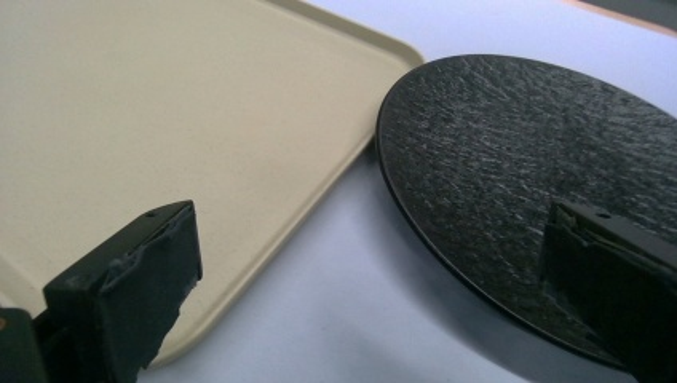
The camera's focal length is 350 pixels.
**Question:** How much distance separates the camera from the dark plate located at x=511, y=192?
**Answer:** ~18.7 centimeters

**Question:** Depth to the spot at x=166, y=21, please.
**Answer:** ~27.0 centimeters

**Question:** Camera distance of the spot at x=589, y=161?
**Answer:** ~21.2 centimeters

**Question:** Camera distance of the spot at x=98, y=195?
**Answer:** ~16.9 centimeters

